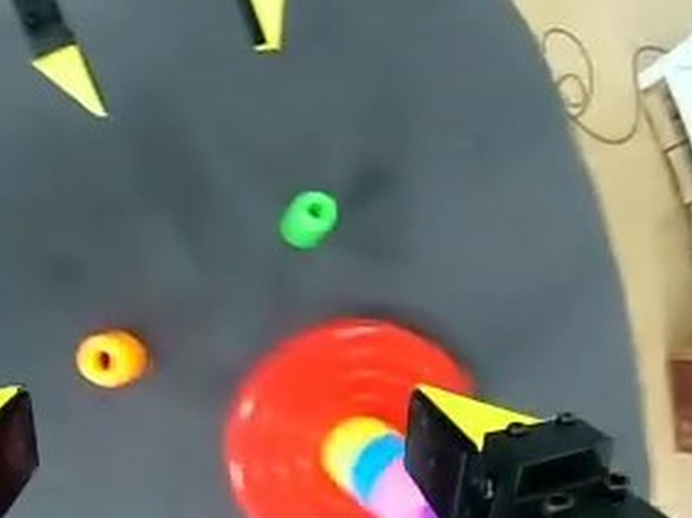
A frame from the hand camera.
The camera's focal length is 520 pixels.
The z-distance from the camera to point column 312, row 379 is 12 in.
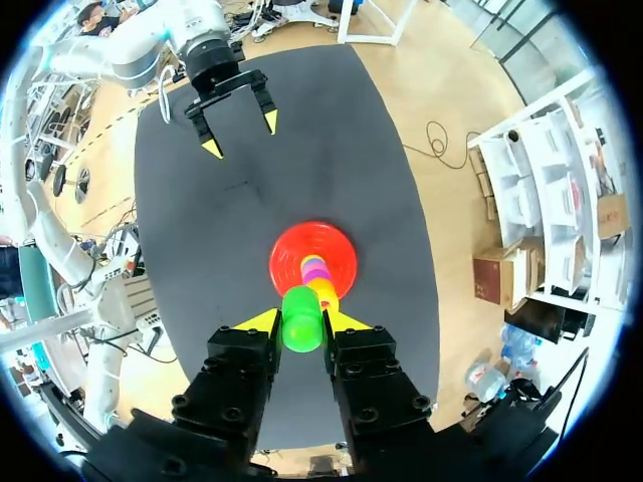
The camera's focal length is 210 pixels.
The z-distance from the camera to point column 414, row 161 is 46 in.
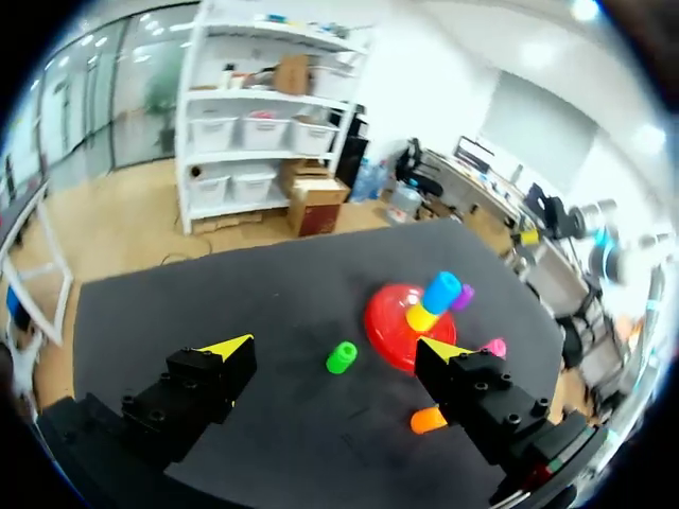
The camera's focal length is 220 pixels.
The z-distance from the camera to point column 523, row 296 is 22 in.
